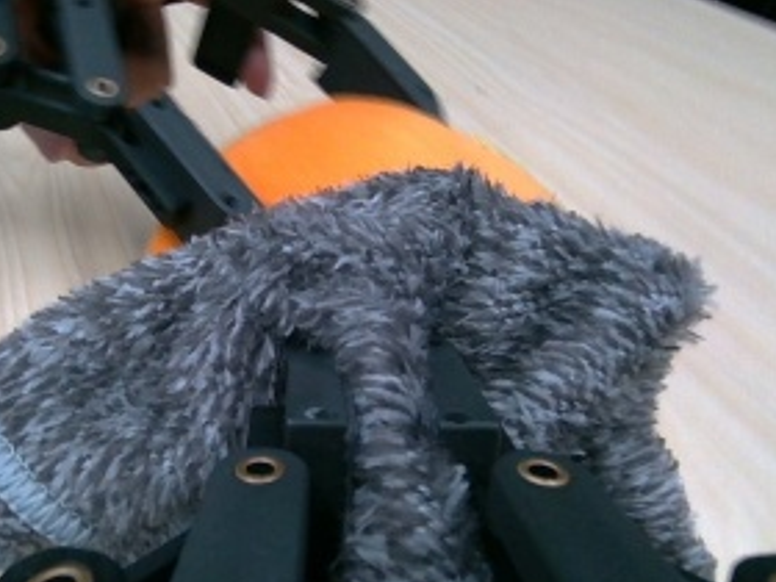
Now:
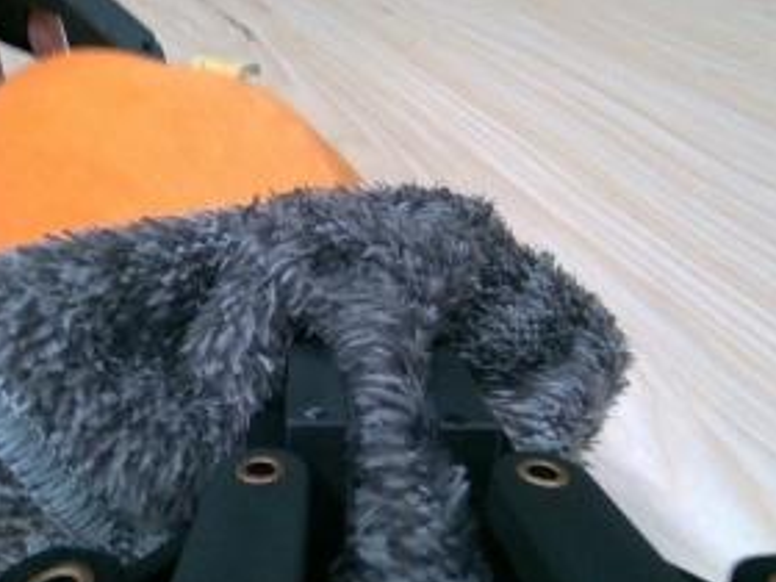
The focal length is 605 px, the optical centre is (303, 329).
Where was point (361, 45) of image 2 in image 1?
[449, 126]
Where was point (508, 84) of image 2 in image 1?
[595, 189]
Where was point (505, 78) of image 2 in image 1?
[592, 183]
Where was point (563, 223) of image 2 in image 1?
hidden
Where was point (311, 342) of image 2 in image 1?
moved
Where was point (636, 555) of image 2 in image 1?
on the gripper
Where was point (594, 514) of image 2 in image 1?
on the gripper
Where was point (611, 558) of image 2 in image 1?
on the gripper
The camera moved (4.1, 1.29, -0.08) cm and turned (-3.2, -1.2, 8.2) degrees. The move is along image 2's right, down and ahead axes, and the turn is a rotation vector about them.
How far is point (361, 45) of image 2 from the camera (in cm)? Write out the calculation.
Same point in image 1: (449, 126)
Lens distortion: small
Without the rotation = (449, 126) rotated by (3.2, 1.2, -8.2) degrees = (432, 66)
Disparity in x = 432 - 361 = 71 px
Pixels from centre = 432 - 303 = 129 px
Depth = (focal length * move right - pixels from centre * move ahead) / disparity = (605 * 4.1 - 129 * (-0.08)) / 71 = (2480.5 - (-10.32)) / 71 = 2490.82 / 71 = 35.1 cm
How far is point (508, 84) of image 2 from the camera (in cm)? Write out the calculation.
Same point in image 1: (595, 189)
Lens distortion: small
Without the rotation = (595, 189) rotated by (3.2, 1.2, -8.2) degrees = (590, 109)
Disparity in x = 590 - 508 = 82 px
Pixels from centre = 590 - 303 = 287 px
Depth = (focal length * move right - pixels from centre * move ahead) / disparity = (605 * 4.1 - 287 * (-0.08)) / 82 = (2480.5 - (-22.96)) / 82 = 2503.46 / 82 = 30.5 cm
